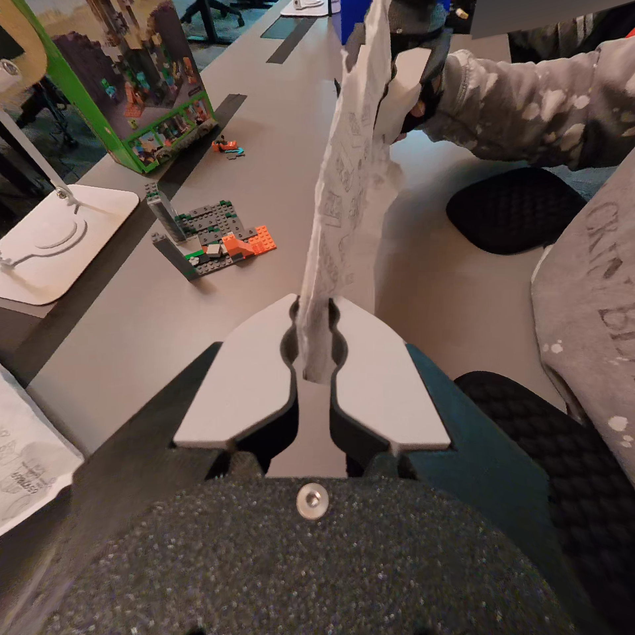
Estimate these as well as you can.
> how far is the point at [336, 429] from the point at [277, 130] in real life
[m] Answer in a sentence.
The point at [277, 130] and the point at [336, 429] sit about 0.612 m from each other.
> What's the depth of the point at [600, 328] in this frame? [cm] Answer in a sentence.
From the lens, the point at [600, 328] is about 23.7 cm away.
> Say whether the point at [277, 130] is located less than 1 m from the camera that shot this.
Yes
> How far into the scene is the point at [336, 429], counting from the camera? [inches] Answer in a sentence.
The point at [336, 429] sits 2.9 in from the camera.
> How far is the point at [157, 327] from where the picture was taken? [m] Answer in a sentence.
The distance between the lens and the point at [157, 327] is 0.328 m.
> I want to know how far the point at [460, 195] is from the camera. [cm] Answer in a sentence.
The point at [460, 195] sits 39.0 cm from the camera.
